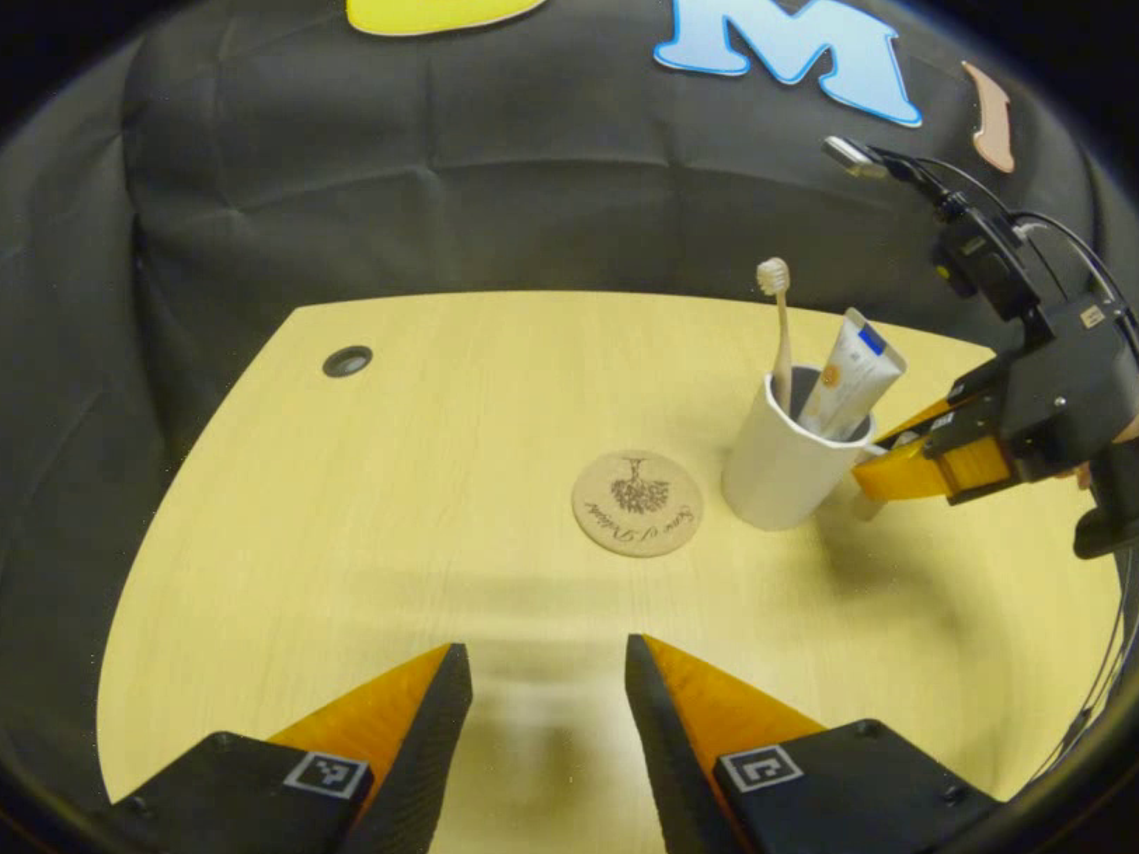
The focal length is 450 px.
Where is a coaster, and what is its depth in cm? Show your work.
Position in the image: (638, 504)
Opposite edges: (571, 504), (702, 504)
Apparent size = 702 - 571 = 131 px
Actual size ≈ 10.5 cm
Distance = focal length · actual size / apparent size = 450 · 10.5 / 131 = 36.1 cm
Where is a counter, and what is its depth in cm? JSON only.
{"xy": [361, 533], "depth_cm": 33.7}
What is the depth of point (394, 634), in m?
0.281
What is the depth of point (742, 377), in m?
0.425
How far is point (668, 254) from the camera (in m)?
0.528
